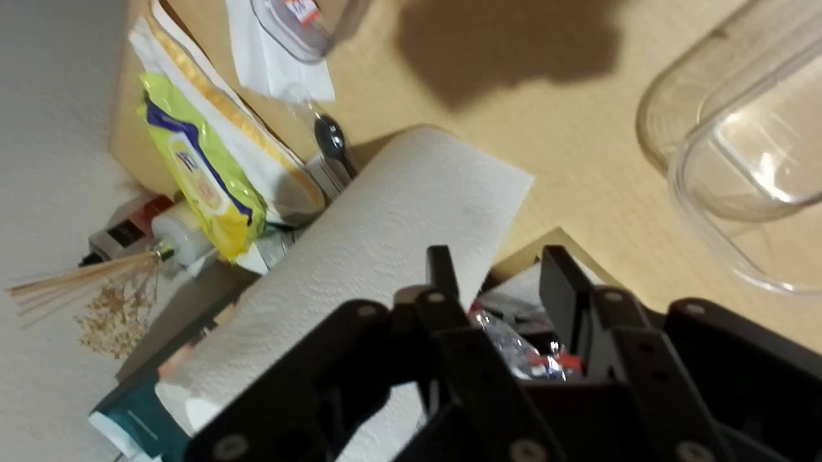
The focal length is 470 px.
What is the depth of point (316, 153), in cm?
51.6
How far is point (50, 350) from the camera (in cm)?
56.5
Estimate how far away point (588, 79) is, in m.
0.34
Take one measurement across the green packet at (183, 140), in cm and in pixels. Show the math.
True size ≈ 21.8 cm
Opposite edges: (141, 75), (251, 243)
Size in the image = √((251 − 141)² + (243 − 75)²) = 201 px
